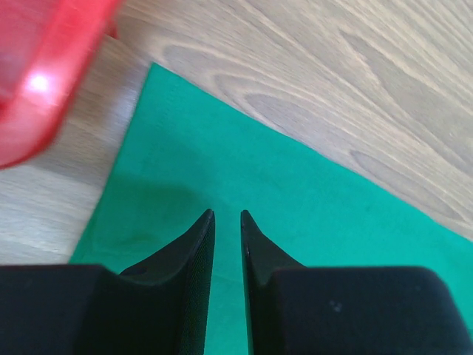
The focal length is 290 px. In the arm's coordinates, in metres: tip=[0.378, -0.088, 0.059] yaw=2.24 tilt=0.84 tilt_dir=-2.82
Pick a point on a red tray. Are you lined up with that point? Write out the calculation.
Red tray: at (49, 37)
Going straight down, the gripper lands at: (205, 204)
Offset right in the image: about -0.067 m
Offset up in the image: about 0.067 m
Image right, in the arm's axes = (cos(yaw), sin(yaw)) = (cos(2.24), sin(2.24)) = (-0.620, 0.784)
Image up, in the arm's axes = (-sin(yaw), cos(yaw)) = (-0.784, -0.620)
Move = offset right * image right + offset up * image up = -0.067 * (-0.620, 0.784) + 0.067 * (-0.784, -0.620) = (-0.011, -0.094) m
Target = tip + move = (0.378, -0.088) + (-0.011, -0.094) = (0.367, -0.182) m
Distance to move = sqrt((-0.011)^2 + (-0.094)^2) = 0.095 m
Lined up (within 0.02 m)? 0.095 >= 0.02, so no
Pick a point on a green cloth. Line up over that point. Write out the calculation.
Green cloth: at (193, 155)
Going straight down, the gripper lands at: (205, 204)
Offset right in the image: about -0.007 m
Offset up in the image: about 0.031 m
Image right, in the arm's axes = (cos(yaw), sin(yaw)) = (cos(2.24), sin(2.24)) = (-0.620, 0.784)
Image up, in the arm's axes = (-sin(yaw), cos(yaw)) = (-0.784, -0.620)
Move = offset right * image right + offset up * image up = -0.007 * (-0.620, 0.784) + 0.031 * (-0.784, -0.620) = (-0.020, -0.025) m
Target = tip + move = (0.378, -0.088) + (-0.020, -0.025) = (0.358, -0.113) m
Distance to move = sqrt((-0.020)^2 + (-0.025)^2) = 0.032 m
Lined up before moving (within 0.02 m)? 0.032 >= 0.02, so no
